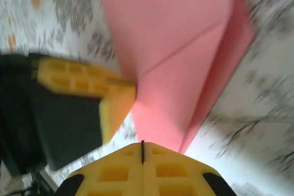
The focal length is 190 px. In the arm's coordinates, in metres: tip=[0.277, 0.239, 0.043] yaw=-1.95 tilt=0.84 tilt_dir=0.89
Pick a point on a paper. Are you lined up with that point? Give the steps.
Paper: pixel (178, 51)
Spot straight below the gripper: (181, 129)
Gap right in the picture: about -0.004 m
Gap up in the picture: about 0.047 m
Picture right, in the arm's axes = (cos(yaw), sin(yaw)) = (cos(-1.95), sin(-1.95)) = (-0.370, -0.929)
Picture up, in the arm's axes = (-sin(yaw), cos(yaw)) = (0.929, -0.370)
Move = gap right * picture right + gap up * picture up = -0.004 * (-0.370, -0.929) + 0.047 * (0.929, -0.370) = (0.045, -0.014) m
Target = tip + move = (0.277, 0.239) + (0.045, -0.014) = (0.322, 0.225) m
Length of the move = sqrt(0.045^2 + (-0.014)^2) = 0.047 m
Lined up (within 0.02 m)? 0.047 >= 0.02, so no
